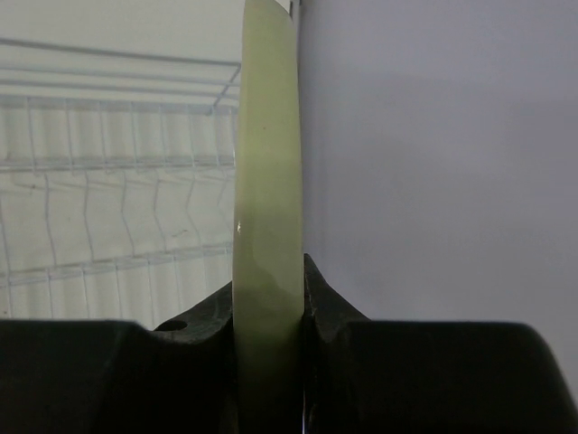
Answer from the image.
Am I right that the pale green plate at column 266, row 173 is closer to the camera than the surface at column 39, row 40, or not?
Answer: yes
Am I right that the surface at column 258, row 376 is closer to the camera than the surface at column 153, row 191, or not?
Answer: yes
Am I right that the surface at column 405, row 202 is closer to the camera than the surface at column 181, row 230, or not?
Answer: yes
What's the distance to the surface at column 130, row 205 from the camera position?
Answer: The depth is 395 millimeters.
Camera distance of the surface at column 14, row 278?
Answer: Approximately 345 millimeters.
